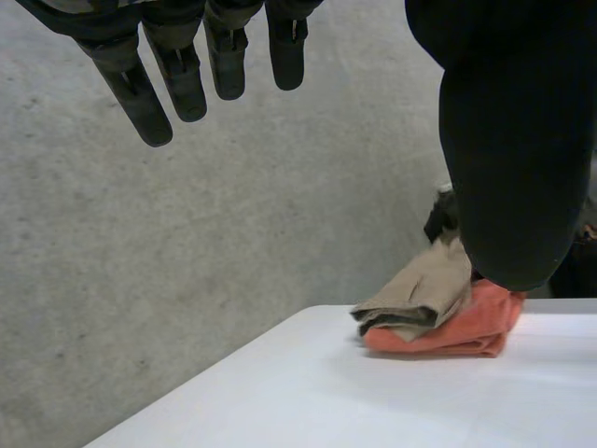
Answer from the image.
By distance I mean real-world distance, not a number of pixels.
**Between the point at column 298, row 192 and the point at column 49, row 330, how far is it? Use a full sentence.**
The distance from the point at column 49, row 330 to the point at column 298, row 192 is 653mm.

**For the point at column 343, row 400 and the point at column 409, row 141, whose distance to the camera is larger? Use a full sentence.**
Comparing the point at column 343, row 400 with the point at column 409, row 141, the object at greater depth is the point at column 409, row 141.

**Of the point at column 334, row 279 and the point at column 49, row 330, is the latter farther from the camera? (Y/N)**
N

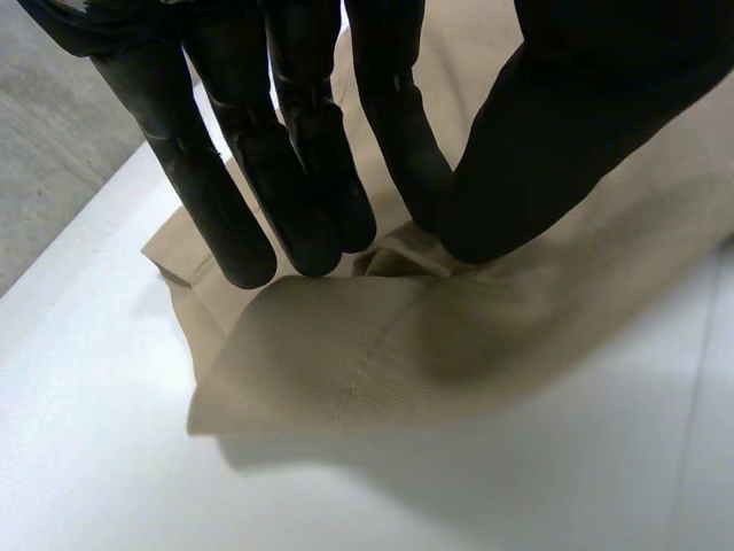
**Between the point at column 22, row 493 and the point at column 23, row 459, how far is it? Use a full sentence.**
The distance from the point at column 23, row 459 to the point at column 22, row 493 is 22mm.

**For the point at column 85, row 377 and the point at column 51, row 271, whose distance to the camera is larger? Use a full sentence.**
Comparing the point at column 85, row 377 with the point at column 51, row 271, the object at greater depth is the point at column 51, row 271.

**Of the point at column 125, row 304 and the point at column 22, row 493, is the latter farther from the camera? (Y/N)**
N

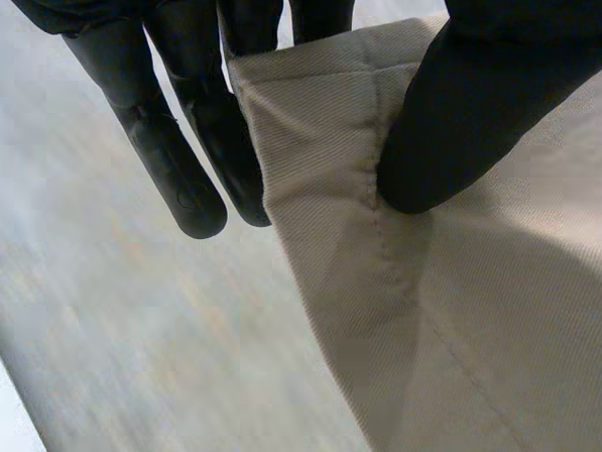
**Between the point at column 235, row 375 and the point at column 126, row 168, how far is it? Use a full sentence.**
The distance from the point at column 126, row 168 to the point at column 235, row 375 is 334mm.

